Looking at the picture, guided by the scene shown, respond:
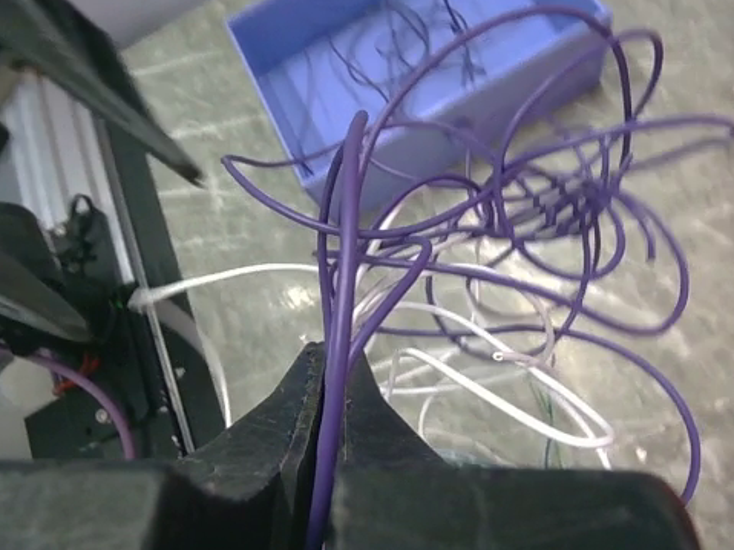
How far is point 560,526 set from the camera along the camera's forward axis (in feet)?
0.104

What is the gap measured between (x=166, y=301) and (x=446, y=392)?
0.799 feet

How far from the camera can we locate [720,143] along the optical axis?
0.412 metres

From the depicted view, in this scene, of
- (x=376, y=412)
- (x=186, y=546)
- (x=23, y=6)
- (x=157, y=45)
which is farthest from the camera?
(x=157, y=45)

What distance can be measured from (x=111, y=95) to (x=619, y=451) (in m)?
0.347

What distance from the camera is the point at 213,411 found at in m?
0.456

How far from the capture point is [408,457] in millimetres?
80

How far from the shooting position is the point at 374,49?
50.2 centimetres

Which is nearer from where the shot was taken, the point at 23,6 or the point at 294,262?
the point at 23,6

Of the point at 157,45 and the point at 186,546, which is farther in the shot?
the point at 157,45

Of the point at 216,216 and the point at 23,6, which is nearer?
the point at 23,6

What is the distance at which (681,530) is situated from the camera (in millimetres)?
32

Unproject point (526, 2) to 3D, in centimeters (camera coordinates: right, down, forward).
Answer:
(12.5, -21.4, 47.6)

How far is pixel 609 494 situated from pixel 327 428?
6.2 centimetres

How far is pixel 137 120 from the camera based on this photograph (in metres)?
0.173

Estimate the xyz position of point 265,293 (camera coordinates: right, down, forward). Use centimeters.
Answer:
(-7.9, 1.4, 47.0)

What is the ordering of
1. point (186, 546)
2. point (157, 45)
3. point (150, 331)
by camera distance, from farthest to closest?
point (157, 45) > point (150, 331) > point (186, 546)

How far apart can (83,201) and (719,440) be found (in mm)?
527

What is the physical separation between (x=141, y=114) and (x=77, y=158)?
44.2cm

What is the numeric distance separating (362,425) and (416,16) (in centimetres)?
47.5

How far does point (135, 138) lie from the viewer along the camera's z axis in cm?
17.4

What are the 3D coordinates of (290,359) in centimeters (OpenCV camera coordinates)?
(-5.7, 6.3, 44.9)

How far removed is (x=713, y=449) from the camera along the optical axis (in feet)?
1.183
